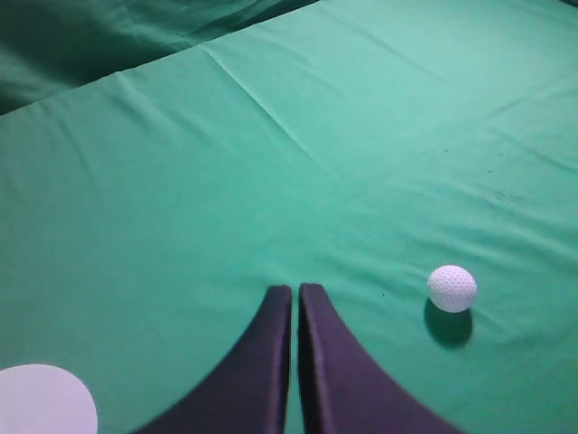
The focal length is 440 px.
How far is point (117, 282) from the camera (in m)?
0.414
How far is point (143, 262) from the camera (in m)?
0.427
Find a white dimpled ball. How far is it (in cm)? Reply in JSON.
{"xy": [452, 287], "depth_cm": 36.2}
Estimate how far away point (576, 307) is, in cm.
38.8
